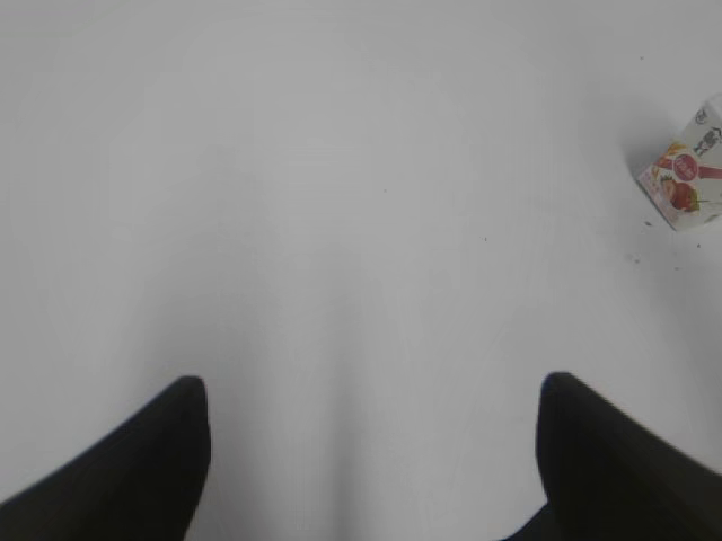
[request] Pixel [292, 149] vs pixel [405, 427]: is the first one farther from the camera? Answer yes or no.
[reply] Yes
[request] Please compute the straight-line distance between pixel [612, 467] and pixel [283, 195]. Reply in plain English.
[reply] Straight line: 34.6 centimetres.
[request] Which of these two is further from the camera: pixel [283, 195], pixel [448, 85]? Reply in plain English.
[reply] Pixel [448, 85], by depth.
